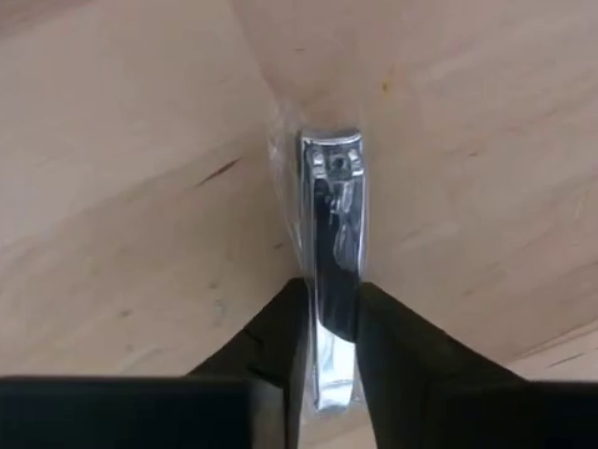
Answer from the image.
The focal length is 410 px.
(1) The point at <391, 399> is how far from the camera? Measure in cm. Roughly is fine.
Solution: 8cm from the camera.
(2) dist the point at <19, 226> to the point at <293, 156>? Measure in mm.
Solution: Straight line: 71mm.
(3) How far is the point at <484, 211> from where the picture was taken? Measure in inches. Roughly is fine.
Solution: The depth is 4in.
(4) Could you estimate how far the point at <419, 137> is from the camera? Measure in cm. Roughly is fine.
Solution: The point at <419, 137> sits about 10cm away.
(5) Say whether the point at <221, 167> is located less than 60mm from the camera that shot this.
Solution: No
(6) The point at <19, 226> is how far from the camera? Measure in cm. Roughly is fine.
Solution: About 10cm.
